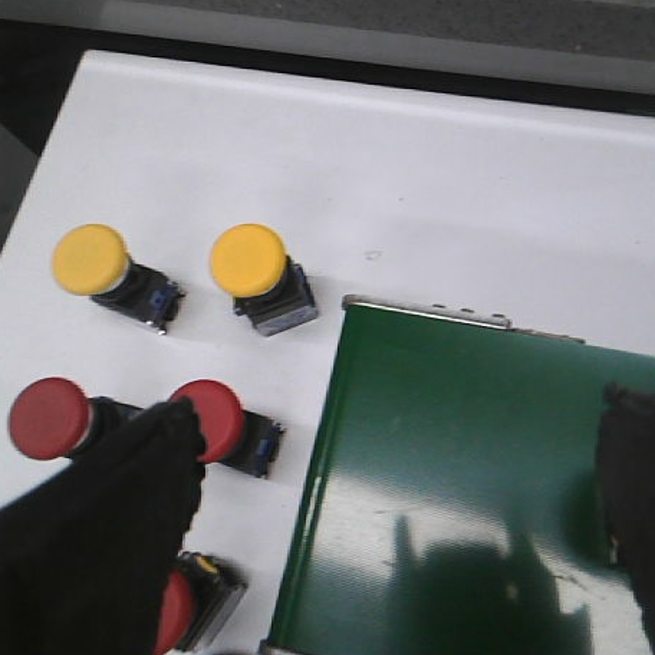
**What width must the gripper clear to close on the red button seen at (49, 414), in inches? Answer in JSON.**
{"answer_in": 1.5}

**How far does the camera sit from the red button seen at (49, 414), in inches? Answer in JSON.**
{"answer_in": 12.7}

